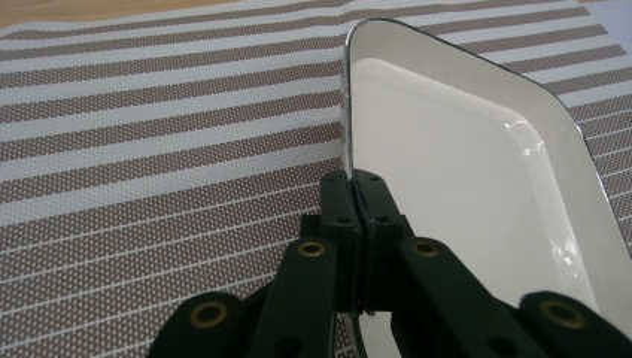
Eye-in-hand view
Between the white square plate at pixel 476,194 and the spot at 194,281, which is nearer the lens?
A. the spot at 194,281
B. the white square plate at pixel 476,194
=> A
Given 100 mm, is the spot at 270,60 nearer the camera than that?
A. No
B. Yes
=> A
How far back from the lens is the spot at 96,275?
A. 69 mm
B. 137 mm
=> B
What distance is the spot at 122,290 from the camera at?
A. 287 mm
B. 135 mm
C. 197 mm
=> B
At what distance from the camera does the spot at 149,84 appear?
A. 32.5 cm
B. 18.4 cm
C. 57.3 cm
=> B
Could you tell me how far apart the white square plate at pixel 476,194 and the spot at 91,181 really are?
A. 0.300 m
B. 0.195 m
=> B
